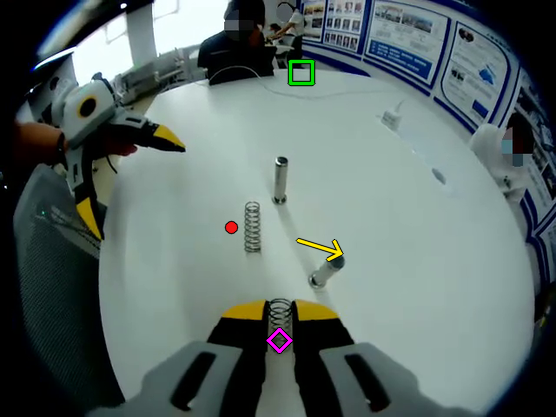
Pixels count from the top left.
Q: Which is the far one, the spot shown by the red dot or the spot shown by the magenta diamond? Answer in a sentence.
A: I think the spot shown by the red dot.
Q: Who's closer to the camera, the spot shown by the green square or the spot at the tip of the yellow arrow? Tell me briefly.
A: the spot at the tip of the yellow arrow
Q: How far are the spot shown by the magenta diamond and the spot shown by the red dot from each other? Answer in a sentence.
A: It comes to 4.8 in.
